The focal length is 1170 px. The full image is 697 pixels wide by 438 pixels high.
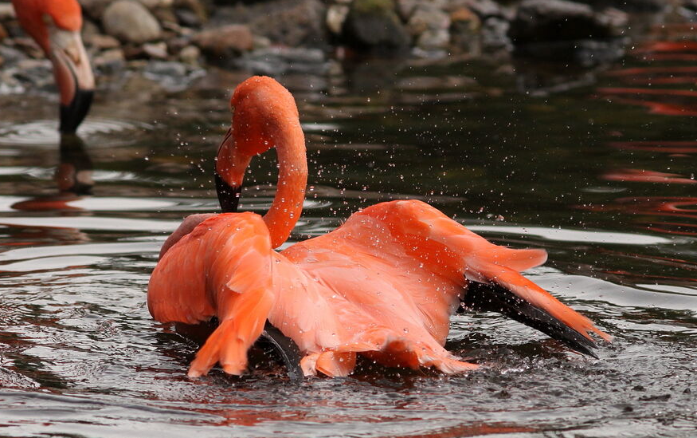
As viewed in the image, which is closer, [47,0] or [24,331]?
[24,331]

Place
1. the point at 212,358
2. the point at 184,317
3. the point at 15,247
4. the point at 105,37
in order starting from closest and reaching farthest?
the point at 212,358 < the point at 184,317 < the point at 15,247 < the point at 105,37

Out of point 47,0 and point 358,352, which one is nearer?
point 358,352

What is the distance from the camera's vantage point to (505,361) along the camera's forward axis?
4039 millimetres

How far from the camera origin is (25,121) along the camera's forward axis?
9.58 meters

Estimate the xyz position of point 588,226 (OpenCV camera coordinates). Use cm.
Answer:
(120, 4, 585)

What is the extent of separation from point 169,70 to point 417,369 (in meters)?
9.09

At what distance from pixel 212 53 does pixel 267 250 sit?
9.55 meters

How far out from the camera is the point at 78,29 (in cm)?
886

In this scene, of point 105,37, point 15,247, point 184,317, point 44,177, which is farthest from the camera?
point 105,37

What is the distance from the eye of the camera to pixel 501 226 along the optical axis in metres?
5.86

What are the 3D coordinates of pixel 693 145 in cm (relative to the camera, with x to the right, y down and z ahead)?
(227, -48, 768)

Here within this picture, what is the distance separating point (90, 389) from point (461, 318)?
1662 millimetres

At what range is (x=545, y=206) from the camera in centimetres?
628

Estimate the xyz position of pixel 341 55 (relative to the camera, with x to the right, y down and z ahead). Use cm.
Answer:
(-8, -189, 1352)

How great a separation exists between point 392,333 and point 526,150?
170 inches

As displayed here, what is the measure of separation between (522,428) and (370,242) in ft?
4.48

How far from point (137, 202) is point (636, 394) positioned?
12.7 ft

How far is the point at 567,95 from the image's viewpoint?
33.1 feet

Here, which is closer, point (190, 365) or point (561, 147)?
point (190, 365)

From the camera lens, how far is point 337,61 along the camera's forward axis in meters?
13.2

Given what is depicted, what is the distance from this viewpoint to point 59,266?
5393mm

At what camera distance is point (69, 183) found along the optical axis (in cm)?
736
